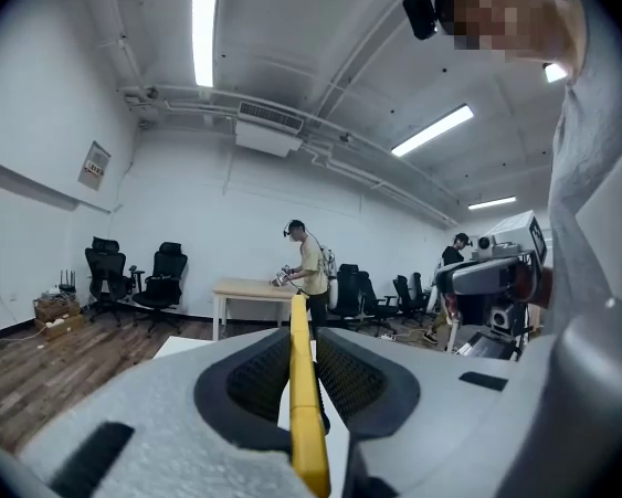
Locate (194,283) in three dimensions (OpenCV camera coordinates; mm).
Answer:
(-1613, 488, 2003)

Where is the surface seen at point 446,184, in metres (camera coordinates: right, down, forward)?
(3.692, -1.706, 3.674)

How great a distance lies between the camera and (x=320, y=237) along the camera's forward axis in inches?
110.05

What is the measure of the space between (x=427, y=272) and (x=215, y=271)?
4882 millimetres

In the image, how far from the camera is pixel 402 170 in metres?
3.262

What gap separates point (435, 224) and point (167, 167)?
6.333 meters

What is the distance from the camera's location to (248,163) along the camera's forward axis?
232.1cm

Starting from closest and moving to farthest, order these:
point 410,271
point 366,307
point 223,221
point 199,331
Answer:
point 199,331 → point 223,221 → point 366,307 → point 410,271

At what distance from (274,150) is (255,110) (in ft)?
2.291

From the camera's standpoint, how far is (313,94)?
1.676 metres

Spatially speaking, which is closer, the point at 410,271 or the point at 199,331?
the point at 199,331

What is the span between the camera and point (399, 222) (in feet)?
11.788

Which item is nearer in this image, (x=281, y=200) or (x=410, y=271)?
(x=281, y=200)

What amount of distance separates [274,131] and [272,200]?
995 millimetres

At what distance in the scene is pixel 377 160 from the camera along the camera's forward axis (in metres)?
3.018

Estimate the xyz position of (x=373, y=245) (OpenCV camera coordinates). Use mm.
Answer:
(1263, -65, 3250)

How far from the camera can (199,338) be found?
1.586 metres

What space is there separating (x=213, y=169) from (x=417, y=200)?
149.83 inches

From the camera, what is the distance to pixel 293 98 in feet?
5.996

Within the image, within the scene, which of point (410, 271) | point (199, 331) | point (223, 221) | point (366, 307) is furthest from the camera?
point (410, 271)

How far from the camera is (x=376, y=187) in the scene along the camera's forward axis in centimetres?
280.4

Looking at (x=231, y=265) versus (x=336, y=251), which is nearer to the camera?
(x=231, y=265)

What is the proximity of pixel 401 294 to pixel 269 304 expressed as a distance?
2564 mm
